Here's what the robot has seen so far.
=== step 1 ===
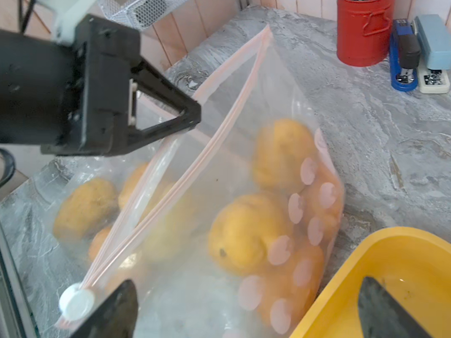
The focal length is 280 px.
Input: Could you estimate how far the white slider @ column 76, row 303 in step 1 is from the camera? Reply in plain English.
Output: About 16.7 cm.
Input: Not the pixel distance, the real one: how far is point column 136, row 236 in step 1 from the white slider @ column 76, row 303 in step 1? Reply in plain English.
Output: The distance is about 4.2 cm.
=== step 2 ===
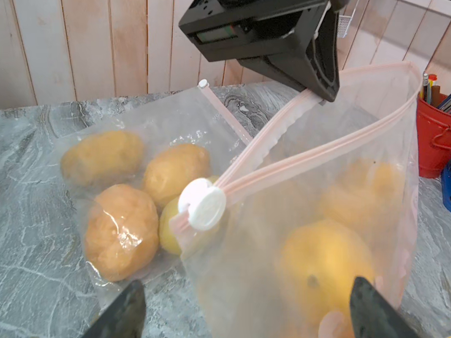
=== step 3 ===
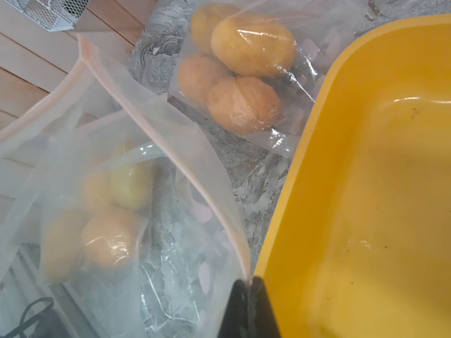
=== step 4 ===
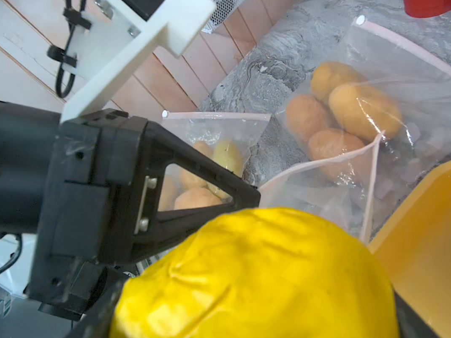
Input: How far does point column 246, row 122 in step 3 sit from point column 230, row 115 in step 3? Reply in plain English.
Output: The distance is about 2.0 cm.
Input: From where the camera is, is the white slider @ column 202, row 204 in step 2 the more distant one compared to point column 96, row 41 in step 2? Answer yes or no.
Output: no
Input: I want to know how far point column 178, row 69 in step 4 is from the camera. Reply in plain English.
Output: About 72.1 cm from the camera.
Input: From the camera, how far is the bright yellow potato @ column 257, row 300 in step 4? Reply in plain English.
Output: The camera is 6.8 cm from the bright yellow potato @ column 257, row 300 in step 4.
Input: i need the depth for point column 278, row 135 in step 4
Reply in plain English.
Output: Estimated at 49.9 cm.
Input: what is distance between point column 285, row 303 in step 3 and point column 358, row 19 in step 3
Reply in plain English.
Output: About 27.5 cm.
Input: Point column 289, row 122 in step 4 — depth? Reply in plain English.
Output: About 44.2 cm from the camera.
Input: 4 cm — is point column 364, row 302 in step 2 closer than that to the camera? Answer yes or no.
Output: no
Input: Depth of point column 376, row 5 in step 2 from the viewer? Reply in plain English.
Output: Maybe 60.9 cm.
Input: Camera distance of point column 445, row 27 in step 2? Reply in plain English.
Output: Maybe 50.0 cm.
